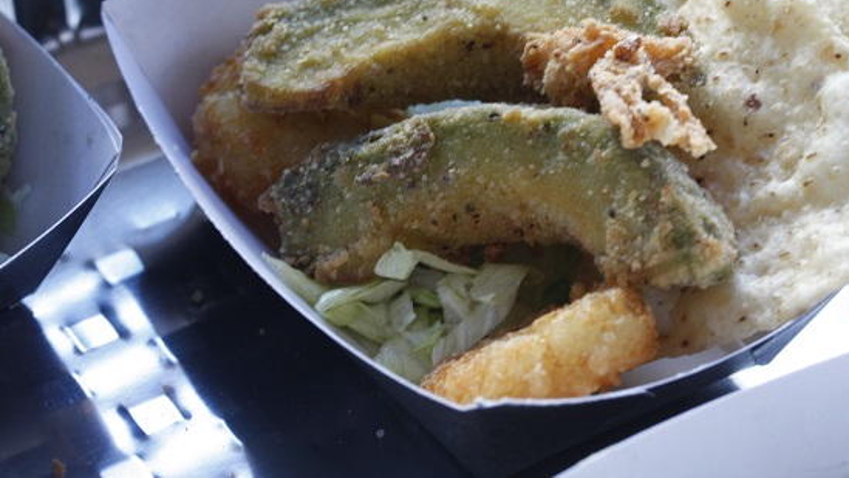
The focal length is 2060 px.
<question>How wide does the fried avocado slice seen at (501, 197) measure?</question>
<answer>The fried avocado slice seen at (501, 197): about 2.7 cm.</answer>
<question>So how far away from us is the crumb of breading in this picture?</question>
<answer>Close to 40.9 cm.</answer>
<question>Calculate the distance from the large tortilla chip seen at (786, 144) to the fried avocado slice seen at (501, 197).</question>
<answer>The distance is about 5.9 cm.</answer>
